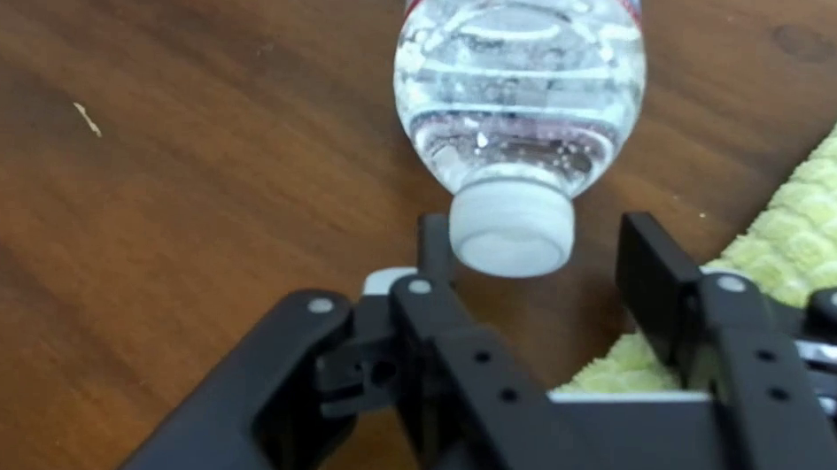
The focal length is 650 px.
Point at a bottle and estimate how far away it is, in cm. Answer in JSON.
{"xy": [519, 52], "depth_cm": 14.0}
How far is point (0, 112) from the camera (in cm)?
19.7
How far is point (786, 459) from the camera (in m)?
0.073
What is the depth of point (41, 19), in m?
0.217
